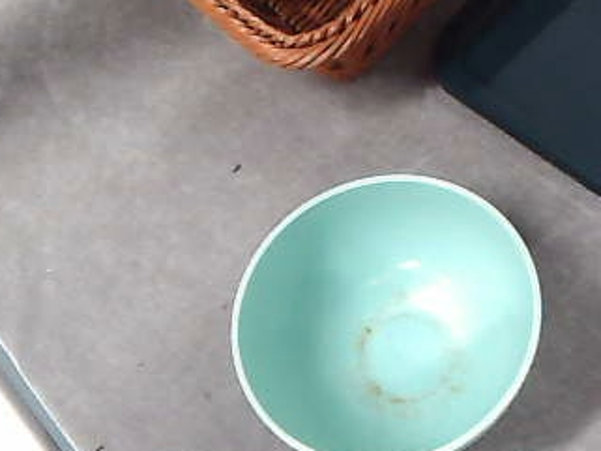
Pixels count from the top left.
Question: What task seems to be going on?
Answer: No clear task can be seen, but the camera may be approaching the bowl to pick it up.

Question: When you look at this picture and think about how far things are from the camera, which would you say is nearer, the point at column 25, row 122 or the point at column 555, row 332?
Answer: The point at column 555, row 332.

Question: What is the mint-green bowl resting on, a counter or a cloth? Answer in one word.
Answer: Counter

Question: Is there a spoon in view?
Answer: No, there is no spoon in view.

